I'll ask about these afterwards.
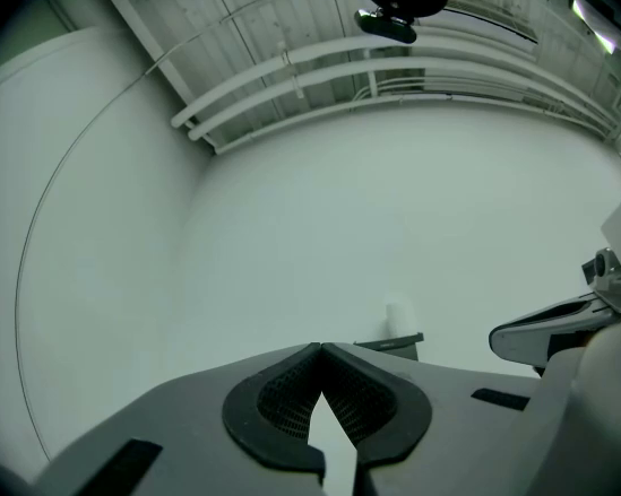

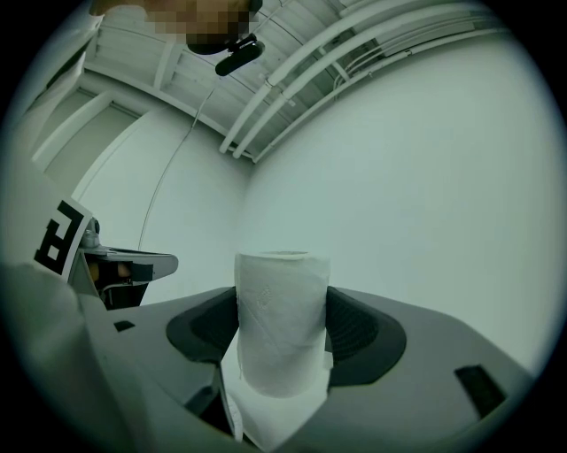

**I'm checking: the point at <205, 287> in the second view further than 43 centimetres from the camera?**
Yep.

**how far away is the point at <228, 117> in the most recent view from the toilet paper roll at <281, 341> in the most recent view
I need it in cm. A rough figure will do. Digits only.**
193

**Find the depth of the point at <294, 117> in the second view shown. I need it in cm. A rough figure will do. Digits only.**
127

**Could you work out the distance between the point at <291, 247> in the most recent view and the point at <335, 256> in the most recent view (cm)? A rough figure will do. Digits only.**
24

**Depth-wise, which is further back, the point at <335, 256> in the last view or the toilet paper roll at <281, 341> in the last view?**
point at <335, 256> in the last view

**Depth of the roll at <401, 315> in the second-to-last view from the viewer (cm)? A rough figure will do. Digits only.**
47

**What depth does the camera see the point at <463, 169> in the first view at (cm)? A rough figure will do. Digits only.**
64

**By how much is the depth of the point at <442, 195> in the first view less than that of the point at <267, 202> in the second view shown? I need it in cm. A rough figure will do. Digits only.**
39

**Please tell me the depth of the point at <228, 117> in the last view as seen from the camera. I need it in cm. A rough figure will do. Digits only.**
127

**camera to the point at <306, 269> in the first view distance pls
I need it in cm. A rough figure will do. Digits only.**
63

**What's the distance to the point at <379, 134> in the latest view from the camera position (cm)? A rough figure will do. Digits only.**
49

